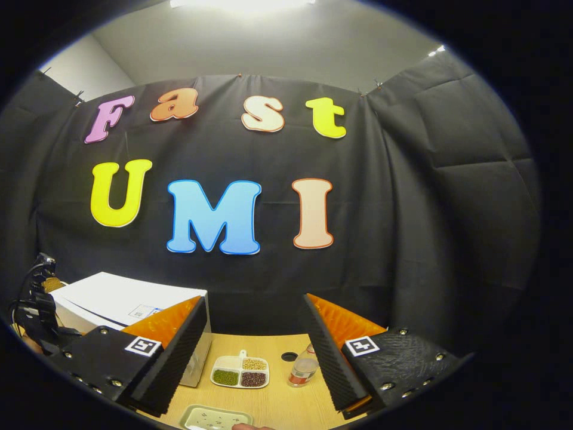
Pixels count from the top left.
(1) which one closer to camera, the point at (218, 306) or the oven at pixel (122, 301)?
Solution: Between the point at (218, 306) and the oven at pixel (122, 301), the lens is nearest to the oven at pixel (122, 301).
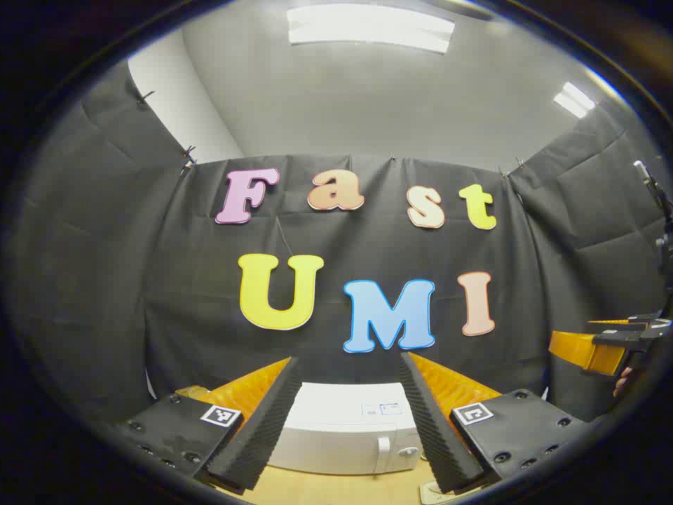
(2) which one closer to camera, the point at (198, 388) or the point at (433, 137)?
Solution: Between the point at (198, 388) and the point at (433, 137), the lens is nearest to the point at (198, 388).
